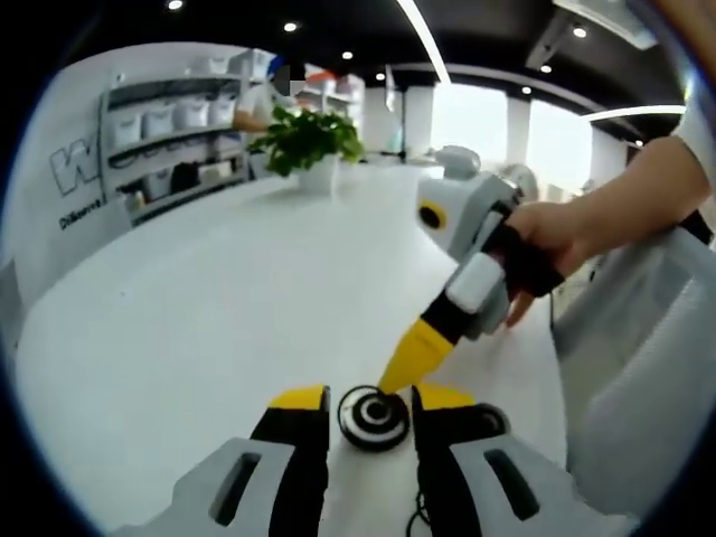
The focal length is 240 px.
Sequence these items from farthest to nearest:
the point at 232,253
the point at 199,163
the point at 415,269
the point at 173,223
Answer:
the point at 199,163 → the point at 173,223 → the point at 232,253 → the point at 415,269

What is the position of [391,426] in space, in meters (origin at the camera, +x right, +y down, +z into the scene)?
(0.015, 0.090, 0.121)

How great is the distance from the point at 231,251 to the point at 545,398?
1.549ft

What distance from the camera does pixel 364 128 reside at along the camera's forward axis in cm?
440.9

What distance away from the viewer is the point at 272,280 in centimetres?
29.1

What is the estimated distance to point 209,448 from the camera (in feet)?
0.345

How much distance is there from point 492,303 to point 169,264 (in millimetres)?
478

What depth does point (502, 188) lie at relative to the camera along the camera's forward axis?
0.150 metres

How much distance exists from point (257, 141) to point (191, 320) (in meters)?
0.639

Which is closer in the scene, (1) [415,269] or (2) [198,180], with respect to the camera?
(1) [415,269]

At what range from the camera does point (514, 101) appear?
3.103 meters

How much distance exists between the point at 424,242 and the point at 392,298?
0.175m

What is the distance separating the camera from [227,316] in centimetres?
22.7

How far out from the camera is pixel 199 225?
50.8cm

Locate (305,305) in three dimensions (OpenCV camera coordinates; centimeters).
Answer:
(-6.4, 3.2, 24.9)

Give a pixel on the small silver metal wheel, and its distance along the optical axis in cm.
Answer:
[376,421], 12.4 cm

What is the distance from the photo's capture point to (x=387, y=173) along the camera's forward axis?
1.212 metres

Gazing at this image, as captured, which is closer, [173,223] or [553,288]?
[553,288]
